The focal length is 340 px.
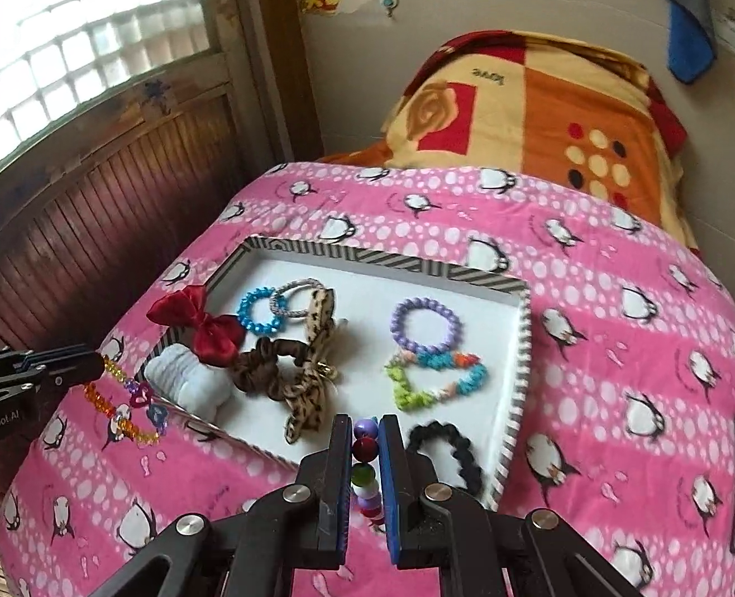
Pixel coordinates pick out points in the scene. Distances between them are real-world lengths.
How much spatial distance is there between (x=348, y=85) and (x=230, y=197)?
384 mm

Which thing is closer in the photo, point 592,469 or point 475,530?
point 475,530

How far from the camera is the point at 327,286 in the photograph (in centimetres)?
37.8

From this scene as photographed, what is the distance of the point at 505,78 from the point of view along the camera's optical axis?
1.564 ft

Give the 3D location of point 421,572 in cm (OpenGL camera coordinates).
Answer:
(3.9, -18.3, -17.6)

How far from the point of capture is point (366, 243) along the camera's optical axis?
42.4 cm

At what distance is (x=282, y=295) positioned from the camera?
377 mm

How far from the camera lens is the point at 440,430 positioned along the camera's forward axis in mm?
241

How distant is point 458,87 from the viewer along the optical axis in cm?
50.1

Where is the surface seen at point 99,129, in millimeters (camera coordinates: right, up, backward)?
(-402, 277, -360)

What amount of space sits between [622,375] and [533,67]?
0.526 metres

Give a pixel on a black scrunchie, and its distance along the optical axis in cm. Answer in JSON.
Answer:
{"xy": [447, 447], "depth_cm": 24.0}

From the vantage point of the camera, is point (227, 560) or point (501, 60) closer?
point (227, 560)

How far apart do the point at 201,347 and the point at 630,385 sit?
0.412 meters

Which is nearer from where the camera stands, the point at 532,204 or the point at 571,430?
the point at 571,430

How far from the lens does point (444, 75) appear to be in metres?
0.522

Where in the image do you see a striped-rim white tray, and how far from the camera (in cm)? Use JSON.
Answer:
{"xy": [521, 333], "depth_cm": 28.2}

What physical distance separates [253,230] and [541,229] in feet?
1.256

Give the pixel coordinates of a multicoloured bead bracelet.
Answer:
(365, 472)

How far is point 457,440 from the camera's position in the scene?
23.2 centimetres
